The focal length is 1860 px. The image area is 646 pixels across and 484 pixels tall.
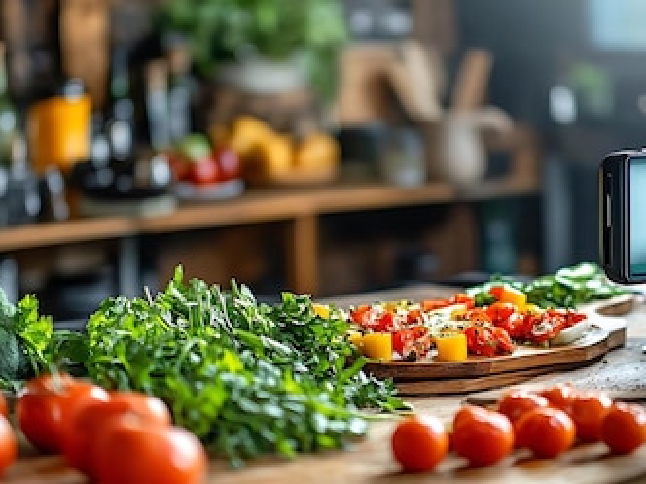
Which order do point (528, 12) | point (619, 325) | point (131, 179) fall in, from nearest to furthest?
point (619, 325)
point (131, 179)
point (528, 12)

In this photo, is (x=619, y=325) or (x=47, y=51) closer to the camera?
(x=619, y=325)

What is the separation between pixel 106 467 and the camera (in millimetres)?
2185

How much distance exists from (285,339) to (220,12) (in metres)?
3.23

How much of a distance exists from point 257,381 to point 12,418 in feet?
1.48

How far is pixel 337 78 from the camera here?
248 inches

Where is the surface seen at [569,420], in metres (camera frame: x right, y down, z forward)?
(0.33, 0.24, 2.47)

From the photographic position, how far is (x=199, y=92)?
619 cm

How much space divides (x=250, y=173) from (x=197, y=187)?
343 mm

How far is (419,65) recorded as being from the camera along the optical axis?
6477 millimetres

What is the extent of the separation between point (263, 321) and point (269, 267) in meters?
3.35

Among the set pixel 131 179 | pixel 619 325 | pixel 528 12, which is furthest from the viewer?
pixel 528 12

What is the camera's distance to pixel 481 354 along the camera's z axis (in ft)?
9.72

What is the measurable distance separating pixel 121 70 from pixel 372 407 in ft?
11.1

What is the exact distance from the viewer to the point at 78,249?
5.87m

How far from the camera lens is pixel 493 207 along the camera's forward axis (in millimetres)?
6562

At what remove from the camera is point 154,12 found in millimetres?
6029

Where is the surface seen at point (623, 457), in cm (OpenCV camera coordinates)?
(40, 29, 248)

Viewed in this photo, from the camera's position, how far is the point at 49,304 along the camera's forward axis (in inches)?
219

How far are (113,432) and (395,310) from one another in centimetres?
114

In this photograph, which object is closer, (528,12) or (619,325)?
(619,325)

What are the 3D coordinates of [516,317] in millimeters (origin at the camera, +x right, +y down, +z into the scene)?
(325, 127, 3116)

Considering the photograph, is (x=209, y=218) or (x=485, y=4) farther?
(x=485, y=4)
